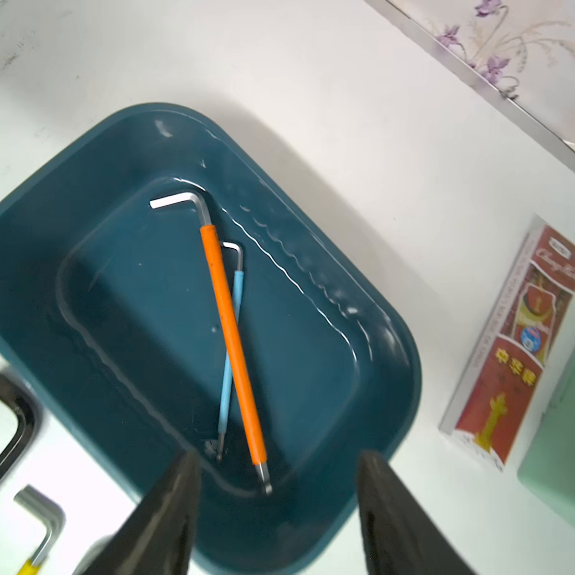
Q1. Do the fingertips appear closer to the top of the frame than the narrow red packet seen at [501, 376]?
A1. No

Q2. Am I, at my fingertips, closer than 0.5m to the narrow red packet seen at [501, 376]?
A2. Yes

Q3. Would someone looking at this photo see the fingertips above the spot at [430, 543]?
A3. Yes

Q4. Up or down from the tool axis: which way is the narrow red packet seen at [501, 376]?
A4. Down

